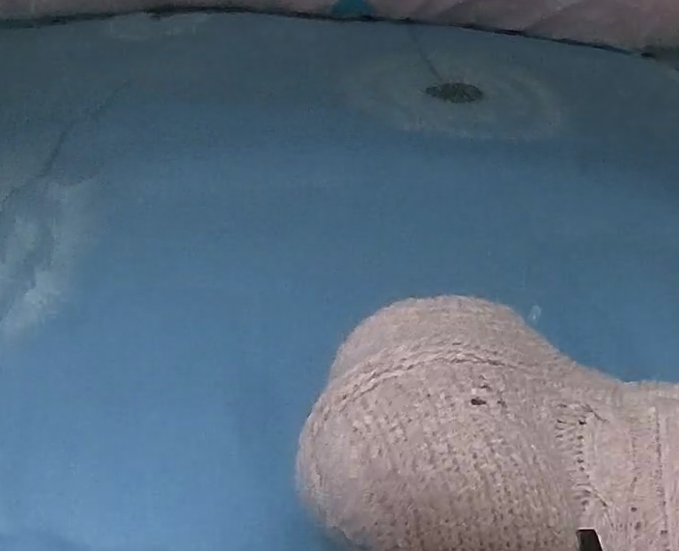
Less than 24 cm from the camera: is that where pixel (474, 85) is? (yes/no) No
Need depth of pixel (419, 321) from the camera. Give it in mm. Approximately 140 mm.
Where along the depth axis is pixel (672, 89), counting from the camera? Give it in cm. The depth is 51.6 cm.
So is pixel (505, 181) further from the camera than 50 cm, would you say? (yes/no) No
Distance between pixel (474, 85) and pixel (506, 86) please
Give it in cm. Straight line: 2.8 cm.
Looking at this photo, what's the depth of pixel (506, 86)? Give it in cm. 46.5 cm or so.
